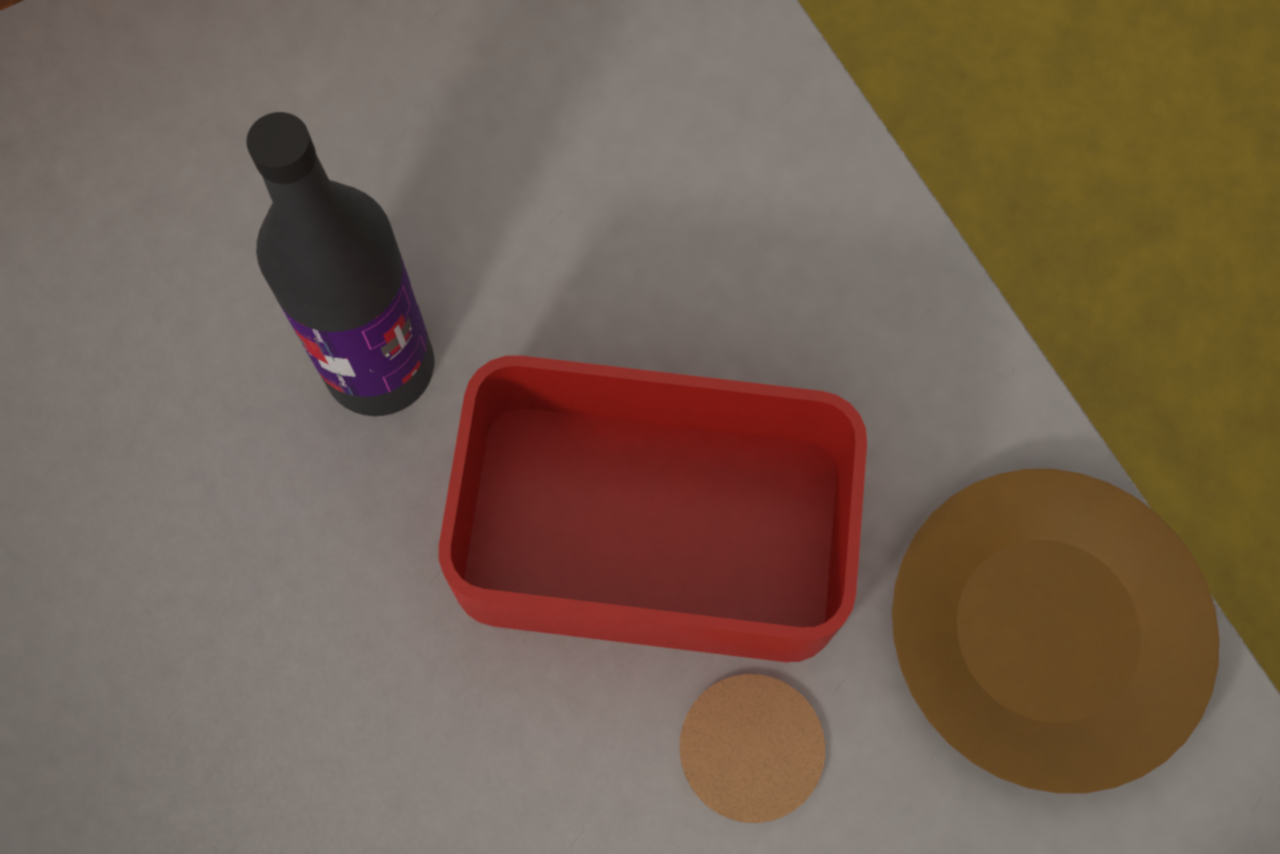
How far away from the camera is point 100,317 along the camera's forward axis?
0.975 metres

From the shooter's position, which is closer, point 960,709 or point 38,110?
point 960,709

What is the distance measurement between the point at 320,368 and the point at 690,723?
32.2cm

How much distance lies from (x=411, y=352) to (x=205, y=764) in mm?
286

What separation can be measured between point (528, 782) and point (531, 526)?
6.41 inches

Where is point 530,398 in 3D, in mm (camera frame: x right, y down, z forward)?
(-72, -19, 934)

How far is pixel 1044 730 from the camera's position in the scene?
889 millimetres

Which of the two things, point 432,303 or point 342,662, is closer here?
point 342,662

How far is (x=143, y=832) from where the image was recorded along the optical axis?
0.869 metres

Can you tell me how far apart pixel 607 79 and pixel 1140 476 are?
0.942 meters

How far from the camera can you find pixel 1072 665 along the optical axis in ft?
2.968

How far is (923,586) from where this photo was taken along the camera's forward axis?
0.910 metres

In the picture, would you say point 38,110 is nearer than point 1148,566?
No

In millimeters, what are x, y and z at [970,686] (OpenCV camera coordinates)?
(209, 164, 897)

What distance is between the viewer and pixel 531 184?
39.82 inches

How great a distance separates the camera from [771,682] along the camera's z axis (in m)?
0.899

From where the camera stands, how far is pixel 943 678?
894mm
